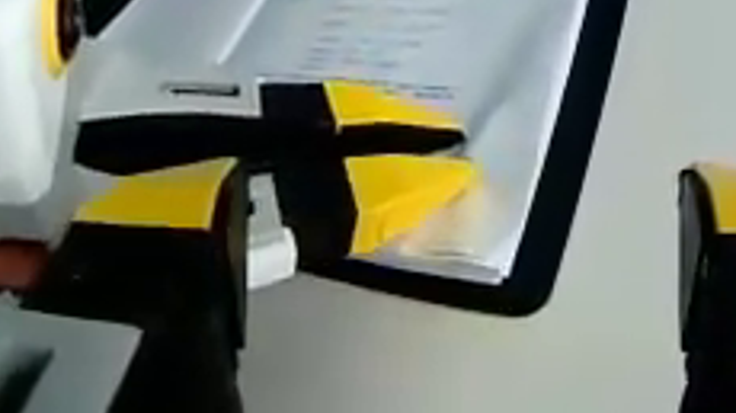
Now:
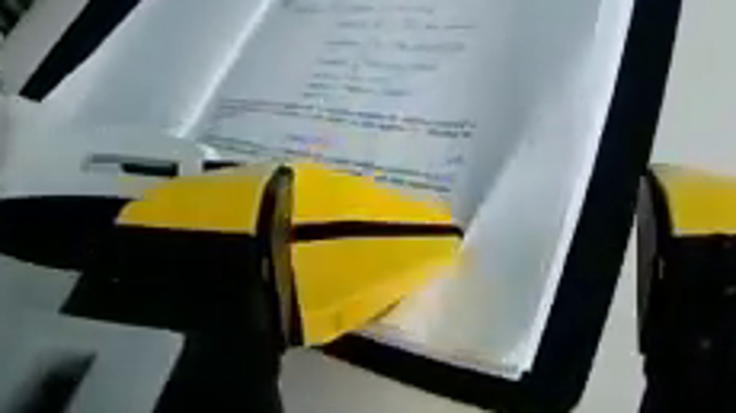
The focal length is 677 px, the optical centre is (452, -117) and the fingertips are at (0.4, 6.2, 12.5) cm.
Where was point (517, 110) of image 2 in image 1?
[494, 81]
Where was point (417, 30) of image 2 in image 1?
[404, 14]
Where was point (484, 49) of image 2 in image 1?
[465, 31]
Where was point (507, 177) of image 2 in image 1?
[487, 132]
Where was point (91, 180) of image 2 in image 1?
[177, 100]
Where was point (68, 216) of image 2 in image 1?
[160, 133]
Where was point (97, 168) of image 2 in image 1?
[178, 92]
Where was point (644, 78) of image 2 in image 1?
[596, 58]
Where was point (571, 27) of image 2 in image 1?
[539, 17]
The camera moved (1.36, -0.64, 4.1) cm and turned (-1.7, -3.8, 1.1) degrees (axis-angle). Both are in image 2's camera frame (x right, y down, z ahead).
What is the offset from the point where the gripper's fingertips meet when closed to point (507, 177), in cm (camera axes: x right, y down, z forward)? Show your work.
Match in image 1: (487, 132)
Lens distortion: too large to triangulate
Depth by eye ≈ 17.5 cm
Right of the camera ≈ 1.5 cm
Down from the camera ≈ 8.2 cm
Offset = (right, down, depth) - fingertips = (1.5, 8.2, 17.5) - (0.4, 6.2, 12.5) = (1.1, 2.0, 5.0) cm
Between the fingers? no
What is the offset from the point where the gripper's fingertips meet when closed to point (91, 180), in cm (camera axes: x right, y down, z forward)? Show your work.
Match in image 1: (177, 100)
Lens distortion: too large to triangulate
Depth by eye ≈ 14.3 cm
Right of the camera ≈ -9.2 cm
Down from the camera ≈ 7.6 cm
Offset = (right, down, depth) - fingertips = (-9.2, 7.6, 14.3) - (0.4, 6.2, 12.5) = (-9.6, 1.4, 1.8) cm
Between the fingers? no
